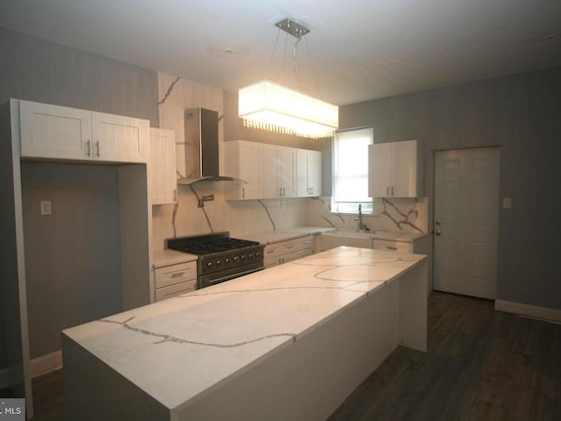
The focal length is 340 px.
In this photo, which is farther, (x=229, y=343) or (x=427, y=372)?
(x=427, y=372)

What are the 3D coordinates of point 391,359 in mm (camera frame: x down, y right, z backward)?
(1292, 965, -3000)

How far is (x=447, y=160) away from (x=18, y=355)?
499 cm

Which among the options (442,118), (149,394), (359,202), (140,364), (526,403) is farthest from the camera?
(359,202)

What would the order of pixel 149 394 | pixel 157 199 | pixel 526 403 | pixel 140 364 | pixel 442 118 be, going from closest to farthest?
1. pixel 149 394
2. pixel 140 364
3. pixel 526 403
4. pixel 157 199
5. pixel 442 118

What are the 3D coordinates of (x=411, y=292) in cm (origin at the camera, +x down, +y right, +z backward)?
(75, 120, -316)

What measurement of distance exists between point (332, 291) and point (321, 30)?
202cm

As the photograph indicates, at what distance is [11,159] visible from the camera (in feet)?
7.31

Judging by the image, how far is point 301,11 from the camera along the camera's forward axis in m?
2.43

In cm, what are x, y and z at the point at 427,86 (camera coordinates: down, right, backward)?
(-158, 186, -440)

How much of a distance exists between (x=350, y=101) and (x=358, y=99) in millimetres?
134

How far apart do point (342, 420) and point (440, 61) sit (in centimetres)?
339

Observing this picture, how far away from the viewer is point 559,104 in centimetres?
378

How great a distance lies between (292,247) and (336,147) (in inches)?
76.6

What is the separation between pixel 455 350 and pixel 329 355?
1.63 metres

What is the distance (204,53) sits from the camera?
316 centimetres

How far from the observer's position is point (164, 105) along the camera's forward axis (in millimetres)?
3657

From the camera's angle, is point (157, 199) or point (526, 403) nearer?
point (526, 403)

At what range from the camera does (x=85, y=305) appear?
312 cm

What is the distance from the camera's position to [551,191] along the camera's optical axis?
12.6 feet

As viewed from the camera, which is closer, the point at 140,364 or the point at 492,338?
the point at 140,364

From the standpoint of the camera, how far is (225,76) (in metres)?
3.78

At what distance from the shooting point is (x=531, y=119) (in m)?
3.95
